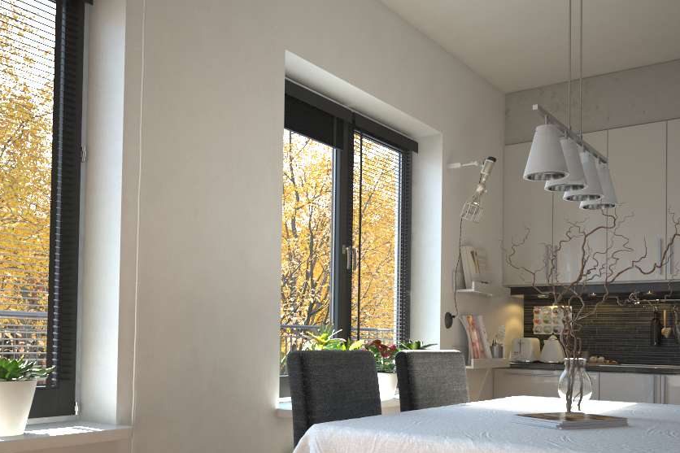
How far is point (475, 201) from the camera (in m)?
4.325
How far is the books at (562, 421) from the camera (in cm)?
211.2
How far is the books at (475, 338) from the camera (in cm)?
464.3
